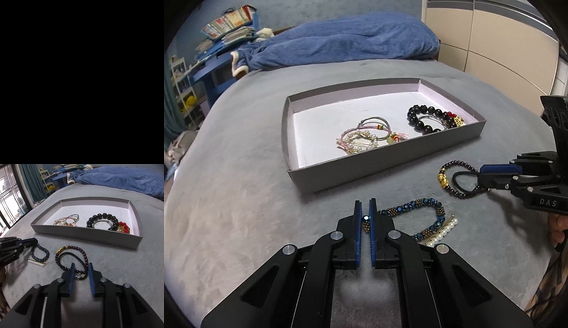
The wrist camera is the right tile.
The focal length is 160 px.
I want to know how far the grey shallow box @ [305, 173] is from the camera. ~12cm
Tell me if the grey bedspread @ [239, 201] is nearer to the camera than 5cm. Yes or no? No
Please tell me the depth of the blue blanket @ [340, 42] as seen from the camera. ~70cm
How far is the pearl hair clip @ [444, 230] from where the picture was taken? ~11cm
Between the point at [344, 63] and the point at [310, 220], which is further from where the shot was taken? The point at [344, 63]
